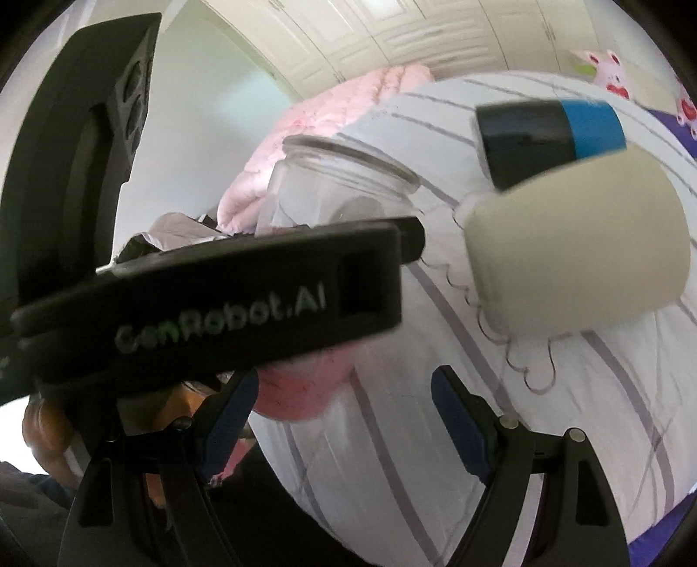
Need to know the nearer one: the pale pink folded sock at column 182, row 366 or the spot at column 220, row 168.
No pale pink folded sock in view, so I can't say.
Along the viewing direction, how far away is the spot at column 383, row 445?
The depth is 13.1 centimeters.
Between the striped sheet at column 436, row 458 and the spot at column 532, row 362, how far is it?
My estimate is 6.8 centimeters.
